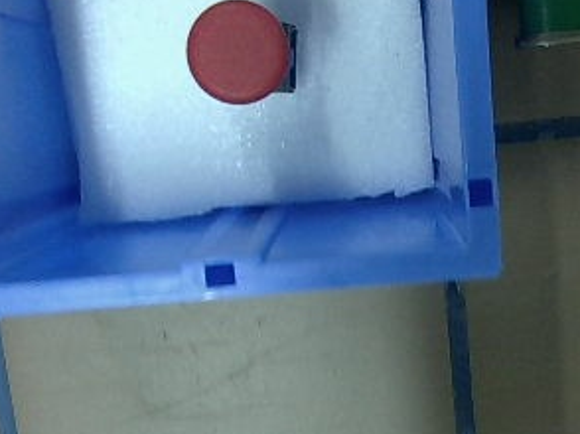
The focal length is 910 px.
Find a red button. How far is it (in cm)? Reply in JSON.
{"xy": [237, 42], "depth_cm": 33.6}
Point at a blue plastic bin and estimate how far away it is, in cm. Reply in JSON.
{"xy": [14, 253], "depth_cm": 34.8}
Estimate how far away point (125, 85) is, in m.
0.407
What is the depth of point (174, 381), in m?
0.462
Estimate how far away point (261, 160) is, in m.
0.415
